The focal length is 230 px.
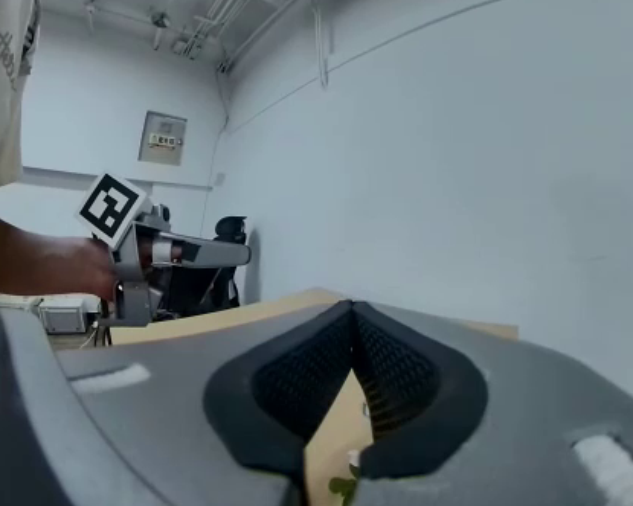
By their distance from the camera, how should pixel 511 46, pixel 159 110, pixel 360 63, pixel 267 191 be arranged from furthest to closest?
pixel 159 110 → pixel 267 191 → pixel 360 63 → pixel 511 46

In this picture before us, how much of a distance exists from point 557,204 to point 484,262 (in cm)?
32.2

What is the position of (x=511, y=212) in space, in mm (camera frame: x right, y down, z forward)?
(656, -103, 611)

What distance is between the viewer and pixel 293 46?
139.6cm

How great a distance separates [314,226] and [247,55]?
86.26 inches

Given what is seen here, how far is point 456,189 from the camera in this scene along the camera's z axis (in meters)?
0.743

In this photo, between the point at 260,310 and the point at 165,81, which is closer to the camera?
the point at 260,310

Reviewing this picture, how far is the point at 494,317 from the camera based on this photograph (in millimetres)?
701

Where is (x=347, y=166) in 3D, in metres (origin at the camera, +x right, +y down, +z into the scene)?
(0.154, -0.445, 1.133)

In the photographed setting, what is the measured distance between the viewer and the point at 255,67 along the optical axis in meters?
1.835

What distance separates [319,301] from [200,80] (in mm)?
2745

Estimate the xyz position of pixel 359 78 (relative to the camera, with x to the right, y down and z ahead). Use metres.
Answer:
(0.210, -0.930, 0.993)

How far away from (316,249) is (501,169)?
102.6cm

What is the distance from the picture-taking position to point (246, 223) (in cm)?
204.1

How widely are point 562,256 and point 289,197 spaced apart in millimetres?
1465

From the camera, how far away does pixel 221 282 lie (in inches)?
70.59

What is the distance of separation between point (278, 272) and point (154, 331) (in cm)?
102.2

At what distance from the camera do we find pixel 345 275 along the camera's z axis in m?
1.227

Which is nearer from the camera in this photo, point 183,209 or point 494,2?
point 494,2

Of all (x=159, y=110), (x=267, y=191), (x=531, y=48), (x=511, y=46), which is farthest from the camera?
(x=159, y=110)

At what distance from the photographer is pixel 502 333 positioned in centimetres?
62.3

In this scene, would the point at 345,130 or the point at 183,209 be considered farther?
the point at 183,209

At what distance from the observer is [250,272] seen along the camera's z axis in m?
2.047
